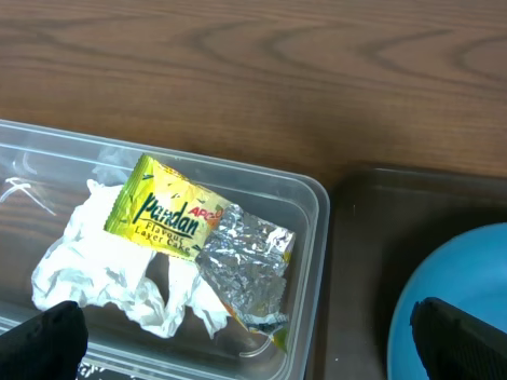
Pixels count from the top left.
Measured sideways from the fingers, the position of the small yellow-green snack packet is 6 centimetres left.
The forward offset of the small yellow-green snack packet from the gripper's fingertips along the approach axis is 14 centimetres.
